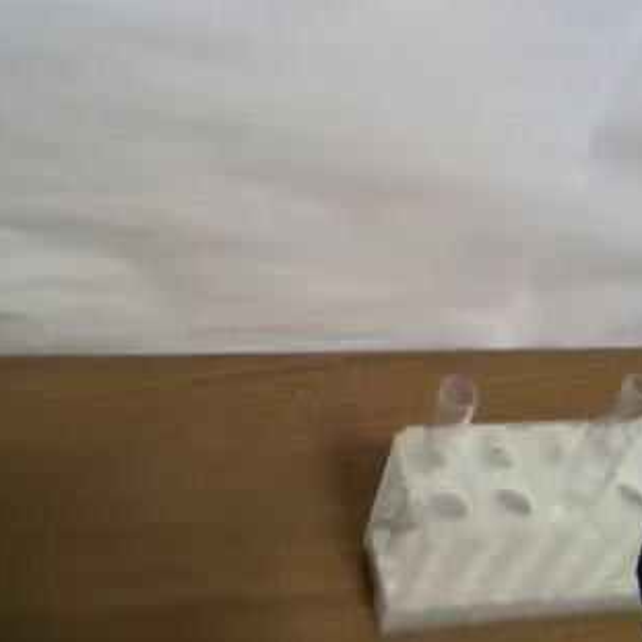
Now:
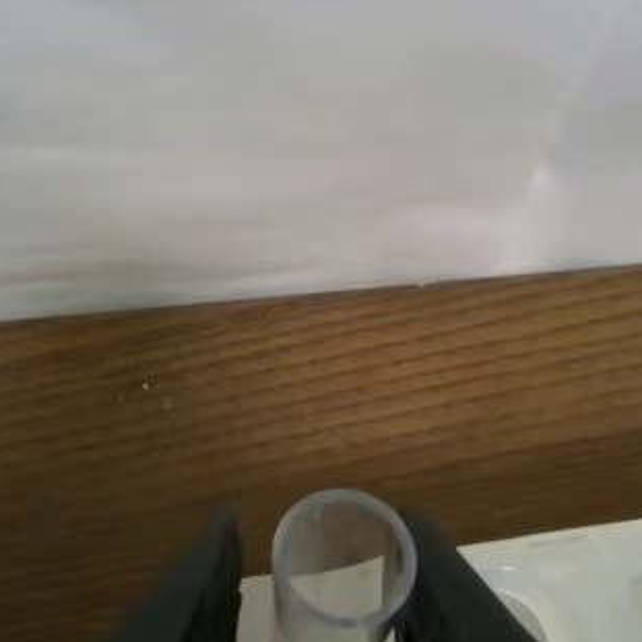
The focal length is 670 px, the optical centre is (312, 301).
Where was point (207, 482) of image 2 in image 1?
[339, 441]
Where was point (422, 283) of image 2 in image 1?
[451, 350]
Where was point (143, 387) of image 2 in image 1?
[299, 393]
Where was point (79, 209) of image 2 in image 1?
[278, 294]
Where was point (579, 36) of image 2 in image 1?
[539, 226]
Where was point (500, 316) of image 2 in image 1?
[496, 371]
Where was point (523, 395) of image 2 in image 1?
[508, 413]
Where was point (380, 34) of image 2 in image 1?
[443, 221]
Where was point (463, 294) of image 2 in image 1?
[475, 358]
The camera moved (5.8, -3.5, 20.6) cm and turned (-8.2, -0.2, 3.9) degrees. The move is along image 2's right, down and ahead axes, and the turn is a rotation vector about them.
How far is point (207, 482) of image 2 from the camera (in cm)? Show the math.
Same point in image 1: (339, 441)
Lens distortion: small
Corrected for the turn = (339, 441) rotated by (8.2, 0.2, -3.9) degrees = (347, 341)
Parallax in y = 341 - 482 = -141 px
Pixels from centre = 341 - 301 = 40 px
Depth = (focal length * move down - pixels from centre * move ahead) / parallax = (670 * (-3.5) - 40 * 20.6) / (-141) = (-2345 - 824) / (-141) = -3169 / (-141) = 22.5 cm
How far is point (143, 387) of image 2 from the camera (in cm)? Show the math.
Same point in image 1: (299, 393)
Lens distortion: small
Corrected for the turn = (299, 393) rotated by (8.2, 0.2, -3.9) degrees = (304, 297)
Parallax in x = 304 - 143 = 161 px
Pixels from centre = 304 - 312 = -8 px
Depth = (focal length * move right - pixels from centre * move ahead) / parallax = (670 * 5.8 - (-8) * 20.6) / 161 = (3886 - (-164.8)) / 161 = 4050.8 / 161 = 25.2 cm
